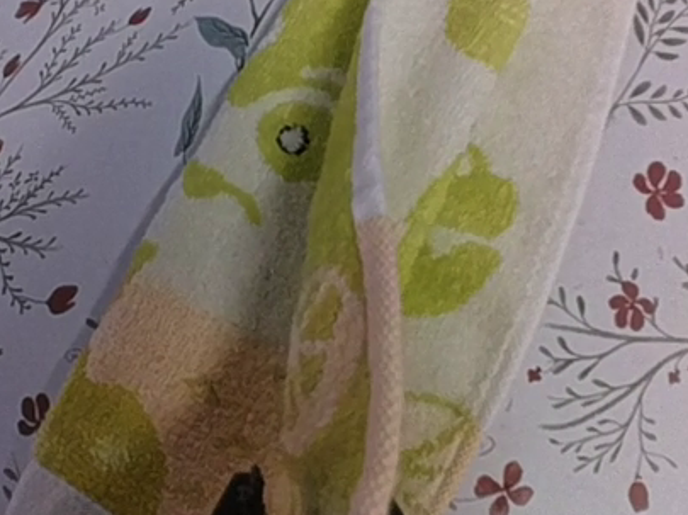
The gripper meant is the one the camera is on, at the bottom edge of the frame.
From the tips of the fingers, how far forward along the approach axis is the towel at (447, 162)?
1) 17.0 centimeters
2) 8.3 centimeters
2) 8.3 centimeters
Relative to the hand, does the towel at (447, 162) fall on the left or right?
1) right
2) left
1) right
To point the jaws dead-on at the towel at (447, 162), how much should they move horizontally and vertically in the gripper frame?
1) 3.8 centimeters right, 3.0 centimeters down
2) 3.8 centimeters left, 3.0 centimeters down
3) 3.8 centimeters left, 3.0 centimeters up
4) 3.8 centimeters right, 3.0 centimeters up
4) 3.8 centimeters right, 3.0 centimeters up
